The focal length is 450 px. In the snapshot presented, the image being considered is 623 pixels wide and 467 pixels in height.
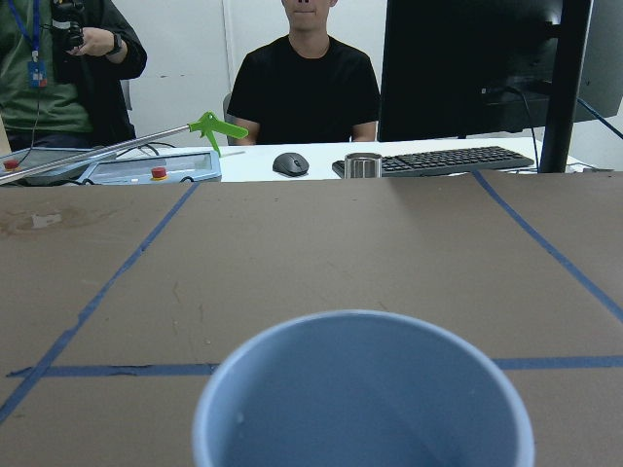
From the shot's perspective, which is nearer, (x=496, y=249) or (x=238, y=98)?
(x=496, y=249)

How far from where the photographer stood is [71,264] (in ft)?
1.40

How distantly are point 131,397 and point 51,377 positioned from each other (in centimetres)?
6.1

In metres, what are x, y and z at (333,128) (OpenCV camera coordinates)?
(0.070, -0.350, 1.525)

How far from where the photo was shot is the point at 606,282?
366mm

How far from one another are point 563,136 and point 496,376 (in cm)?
64.8

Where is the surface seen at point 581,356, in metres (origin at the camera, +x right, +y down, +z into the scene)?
(0.170, 0.079, 0.285)

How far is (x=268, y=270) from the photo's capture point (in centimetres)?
40.3

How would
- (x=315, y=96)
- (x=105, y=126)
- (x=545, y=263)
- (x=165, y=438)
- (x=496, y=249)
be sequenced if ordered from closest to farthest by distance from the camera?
(x=165, y=438) < (x=545, y=263) < (x=496, y=249) < (x=315, y=96) < (x=105, y=126)

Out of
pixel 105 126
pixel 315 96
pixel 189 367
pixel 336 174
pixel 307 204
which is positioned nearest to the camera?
pixel 189 367

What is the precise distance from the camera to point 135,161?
3.494 feet

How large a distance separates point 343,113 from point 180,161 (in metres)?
0.66

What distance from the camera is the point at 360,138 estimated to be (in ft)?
5.08

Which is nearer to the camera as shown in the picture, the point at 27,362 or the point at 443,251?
the point at 27,362

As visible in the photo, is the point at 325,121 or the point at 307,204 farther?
the point at 325,121

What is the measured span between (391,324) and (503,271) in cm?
23.7

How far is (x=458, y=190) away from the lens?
588 mm

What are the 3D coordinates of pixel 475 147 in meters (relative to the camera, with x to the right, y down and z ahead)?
(0.413, -0.215, 1.144)

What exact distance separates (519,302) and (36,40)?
5.742 feet

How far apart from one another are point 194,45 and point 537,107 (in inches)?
80.28

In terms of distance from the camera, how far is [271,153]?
1235mm

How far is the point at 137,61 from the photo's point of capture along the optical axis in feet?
5.55

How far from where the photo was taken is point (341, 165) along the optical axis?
1.03 m
